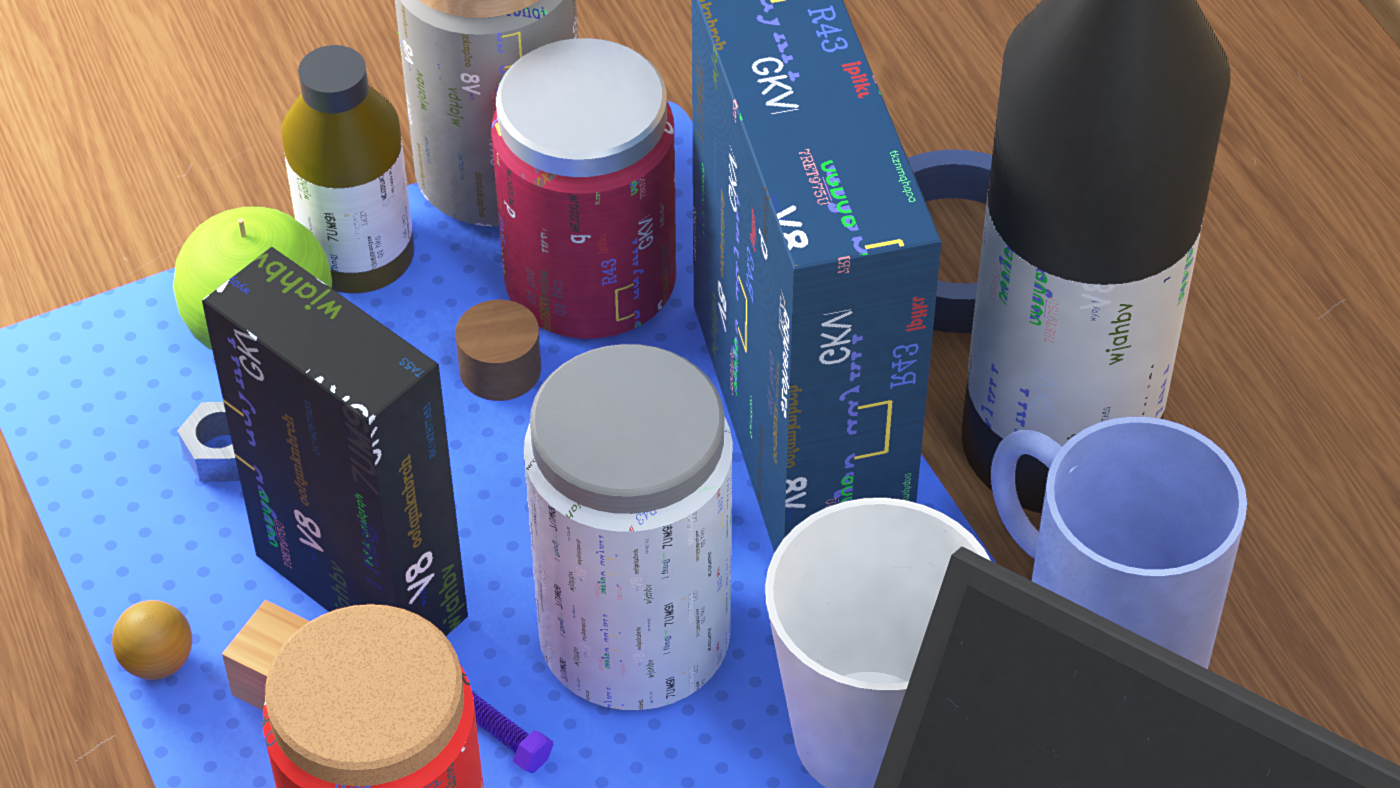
In the real scene, the jar at 630,525 and the cylinder at 498,350 are separated by 216 mm, point to point.
In this photo, of the surface at 683,59 and the cup at 855,625, the one closer to the camera is the cup at 855,625.
Seen from the camera, the cylinder at 498,350 lies at a depth of 1270 mm.
The camera sees the jar at 630,525 at a depth of 1076 mm.
The camera sees the surface at 759,372 at a depth of 1181 mm.
In this image, the depth of the surface at 1314,315 is roughly 1318 mm.
